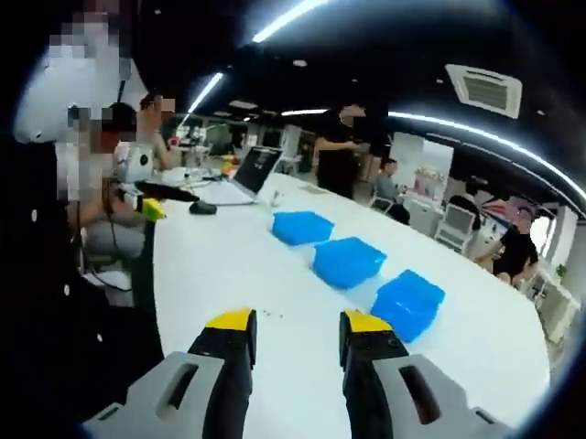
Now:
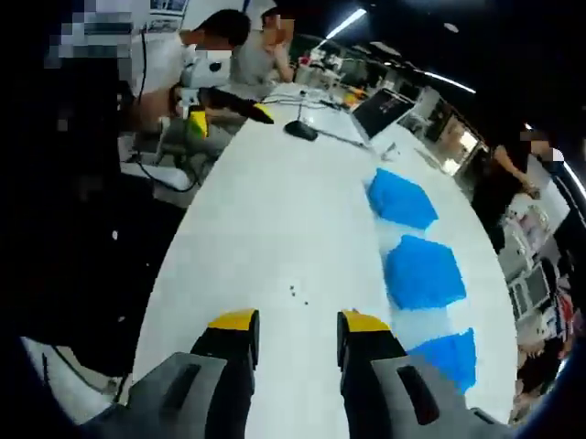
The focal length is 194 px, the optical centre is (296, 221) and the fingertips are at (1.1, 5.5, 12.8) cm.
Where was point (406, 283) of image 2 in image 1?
[335, 273]
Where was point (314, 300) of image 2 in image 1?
[286, 312]
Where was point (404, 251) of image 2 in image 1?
[321, 255]
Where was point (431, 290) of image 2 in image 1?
[355, 267]
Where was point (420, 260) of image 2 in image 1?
[337, 254]
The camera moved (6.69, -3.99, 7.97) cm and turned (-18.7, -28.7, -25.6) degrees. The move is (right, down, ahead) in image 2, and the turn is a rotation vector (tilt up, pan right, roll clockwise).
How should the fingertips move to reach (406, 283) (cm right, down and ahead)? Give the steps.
Same point in image 1: (335, 273)
Lens distortion: too large to triangulate
Depth by eye ~ 25.5 cm
Right of the camera ~ 16.9 cm
Down from the camera ~ 9.7 cm
Offset = (right, down, depth) - fingertips = (16.9, 9.7, 25.5) - (1.1, 5.5, 12.8) = (15.8, 4.2, 12.7) cm
Between the fingers? no
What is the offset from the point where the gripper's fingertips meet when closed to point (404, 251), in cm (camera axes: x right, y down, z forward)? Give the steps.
Same point in image 1: (321, 255)
Lens distortion: too large to triangulate
Depth by eye ~ 27.9 cm
Right of the camera ~ 17.4 cm
Down from the camera ~ 4.9 cm
Offset = (right, down, depth) - fingertips = (17.4, 4.9, 27.9) - (1.1, 5.5, 12.8) = (16.3, -0.6, 15.1) cm
Between the fingers? no
